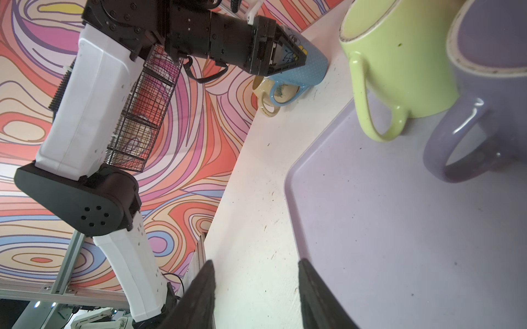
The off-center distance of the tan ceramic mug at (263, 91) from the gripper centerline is 2.9 centimeters right.
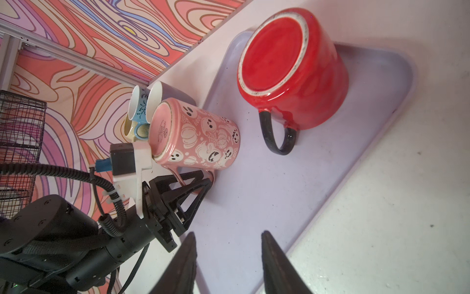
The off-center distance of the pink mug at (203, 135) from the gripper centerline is 2.8 centimeters left.
